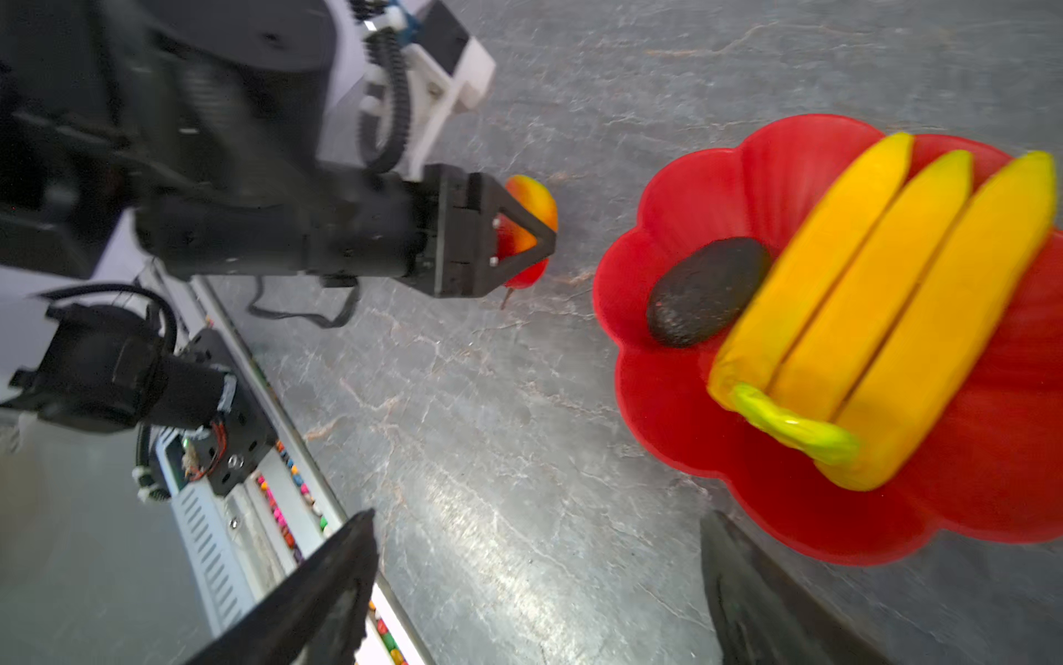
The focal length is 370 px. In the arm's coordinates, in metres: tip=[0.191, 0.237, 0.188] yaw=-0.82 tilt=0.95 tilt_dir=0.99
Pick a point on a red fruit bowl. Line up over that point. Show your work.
Red fruit bowl: at (969, 479)
Where the gripper would land: (615, 517)
Gap right in the image ≈ 0.174 m
Gap up in the image ≈ 0.015 m
Image right, in the arm's axes = (cos(yaw), sin(yaw)) = (cos(-0.82), sin(-0.82)) = (0.682, -0.731)
Image up, in the arm's axes = (-sin(yaw), cos(yaw)) = (0.731, 0.682)
Move = gap right × image right + gap up × image up = 0.174 × (0.682, -0.731) + 0.015 × (0.731, 0.682) = (0.130, -0.117) m
Target = tip + move = (0.191, 0.237) + (0.130, -0.117) = (0.321, 0.120) m
Length of the move = √(0.130² + (-0.117)²) = 0.175 m
Lined up to begin with (within 0.02 m)? 0.175 ≥ 0.02, so no
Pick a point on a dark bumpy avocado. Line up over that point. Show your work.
Dark bumpy avocado: at (703, 292)
Where the gripper would land: (615, 517)
Gap right in the image ≈ 0.072 m
Gap up in the image ≈ 0.119 m
Image right, in the arm's axes = (cos(yaw), sin(yaw)) = (cos(-0.82), sin(-0.82)) = (0.682, -0.731)
Image up, in the arm's axes = (-sin(yaw), cos(yaw)) = (0.731, 0.682)
Move = gap right × image right + gap up × image up = 0.072 × (0.682, -0.731) + 0.119 × (0.731, 0.682) = (0.136, 0.029) m
Target = tip + move = (0.191, 0.237) + (0.136, 0.029) = (0.327, 0.266) m
Length of the move = √(0.136² + 0.029²) = 0.139 m
Lined up to begin with (within 0.02 m)? 0.139 ≥ 0.02, so no
